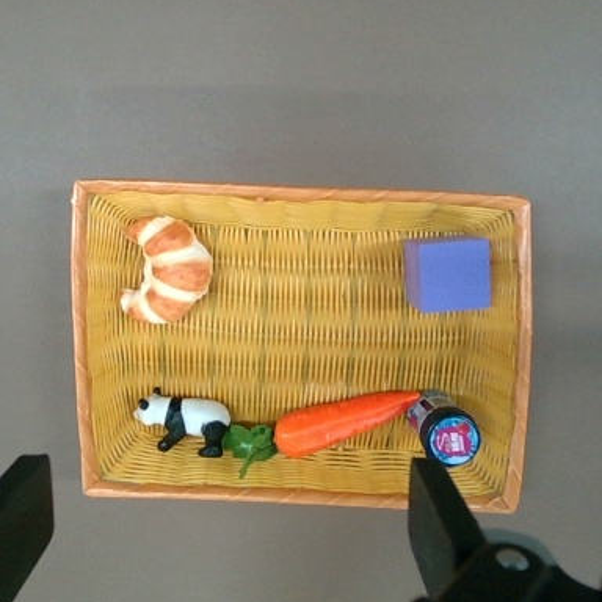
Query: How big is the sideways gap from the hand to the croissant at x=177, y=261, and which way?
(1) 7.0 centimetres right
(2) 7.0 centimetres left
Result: (2)
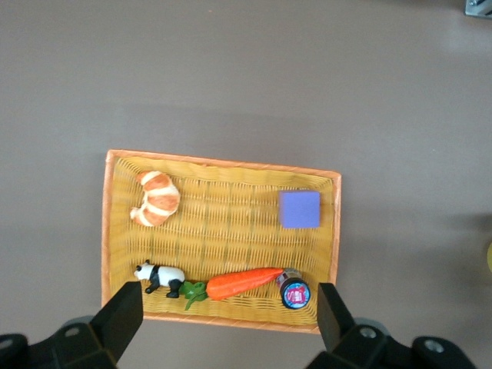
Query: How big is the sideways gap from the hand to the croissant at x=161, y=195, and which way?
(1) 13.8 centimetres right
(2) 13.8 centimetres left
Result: (2)
